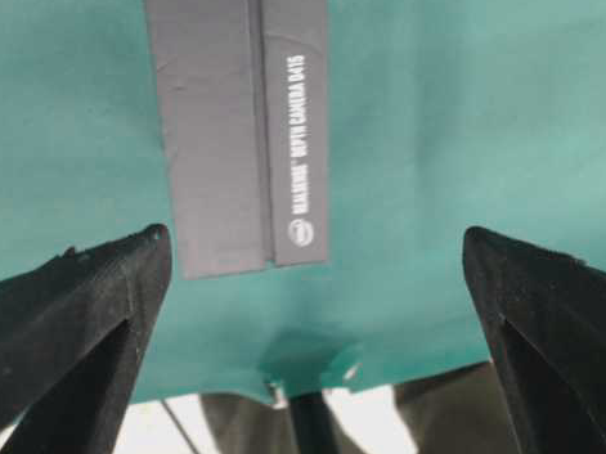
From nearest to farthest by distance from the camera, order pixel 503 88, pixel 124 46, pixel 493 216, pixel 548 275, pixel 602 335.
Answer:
pixel 602 335
pixel 548 275
pixel 124 46
pixel 503 88
pixel 493 216

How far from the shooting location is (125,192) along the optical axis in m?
0.362

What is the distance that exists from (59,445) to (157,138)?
0.233 m

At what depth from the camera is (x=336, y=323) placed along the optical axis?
42.3 centimetres

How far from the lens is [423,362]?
1.460 ft

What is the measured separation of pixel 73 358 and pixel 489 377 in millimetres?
374

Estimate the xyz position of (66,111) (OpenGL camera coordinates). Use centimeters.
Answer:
(-9.7, 4.8, -33.6)

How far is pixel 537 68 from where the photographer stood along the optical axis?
0.361m

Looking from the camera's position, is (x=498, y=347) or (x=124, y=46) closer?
(x=498, y=347)

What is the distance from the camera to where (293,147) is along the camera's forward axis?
0.875ft

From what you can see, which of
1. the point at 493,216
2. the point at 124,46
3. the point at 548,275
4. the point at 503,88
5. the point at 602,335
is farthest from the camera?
the point at 493,216

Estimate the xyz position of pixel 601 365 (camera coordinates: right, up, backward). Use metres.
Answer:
(0.036, -0.017, -0.099)

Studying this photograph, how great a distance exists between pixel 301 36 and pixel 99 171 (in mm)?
142

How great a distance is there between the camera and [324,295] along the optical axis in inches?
16.23

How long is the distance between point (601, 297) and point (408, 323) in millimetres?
321

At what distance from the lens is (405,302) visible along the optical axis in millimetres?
424

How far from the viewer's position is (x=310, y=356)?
0.429 m

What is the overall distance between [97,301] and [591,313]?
73mm

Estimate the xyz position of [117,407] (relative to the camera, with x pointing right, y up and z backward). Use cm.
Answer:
(-3.1, -3.1, -14.0)

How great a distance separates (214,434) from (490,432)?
162mm

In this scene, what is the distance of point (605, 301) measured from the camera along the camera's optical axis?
112 mm

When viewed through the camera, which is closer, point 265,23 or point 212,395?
point 265,23

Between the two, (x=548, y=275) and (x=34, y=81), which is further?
(x=34, y=81)
